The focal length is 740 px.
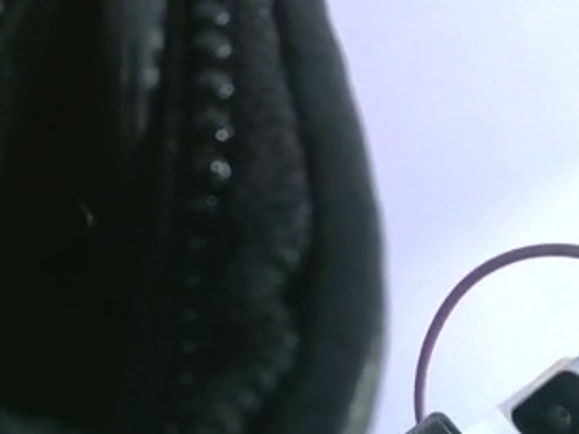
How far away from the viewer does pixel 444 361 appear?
829mm

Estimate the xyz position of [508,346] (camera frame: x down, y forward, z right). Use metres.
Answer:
(0.135, 0.811, 0.226)

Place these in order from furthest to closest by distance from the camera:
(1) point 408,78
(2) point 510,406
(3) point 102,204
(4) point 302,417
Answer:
(1) point 408,78 → (2) point 510,406 → (3) point 102,204 → (4) point 302,417

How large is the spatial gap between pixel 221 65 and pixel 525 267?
0.773 metres

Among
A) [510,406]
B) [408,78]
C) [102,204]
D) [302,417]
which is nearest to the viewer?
[302,417]

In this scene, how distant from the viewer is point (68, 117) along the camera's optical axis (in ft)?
0.260

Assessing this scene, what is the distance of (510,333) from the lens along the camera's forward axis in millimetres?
809

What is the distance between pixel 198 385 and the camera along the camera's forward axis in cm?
6.2

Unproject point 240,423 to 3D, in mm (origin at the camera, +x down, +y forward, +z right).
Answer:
(17, 60, -4)

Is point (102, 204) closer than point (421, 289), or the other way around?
point (102, 204)

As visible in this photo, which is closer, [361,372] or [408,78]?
[361,372]

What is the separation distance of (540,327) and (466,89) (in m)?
0.258

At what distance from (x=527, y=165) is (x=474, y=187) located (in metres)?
0.055

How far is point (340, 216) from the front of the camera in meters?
0.066

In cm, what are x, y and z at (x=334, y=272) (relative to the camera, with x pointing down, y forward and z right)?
(0.5, 6.4, 0.4)

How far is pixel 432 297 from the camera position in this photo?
32.11 inches

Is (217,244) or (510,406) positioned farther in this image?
(510,406)

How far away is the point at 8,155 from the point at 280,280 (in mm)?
31

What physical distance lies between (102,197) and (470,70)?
2.451ft

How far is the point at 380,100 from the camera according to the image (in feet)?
2.652

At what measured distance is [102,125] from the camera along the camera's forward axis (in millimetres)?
81

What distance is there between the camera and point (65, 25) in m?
0.078

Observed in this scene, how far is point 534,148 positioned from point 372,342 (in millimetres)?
756
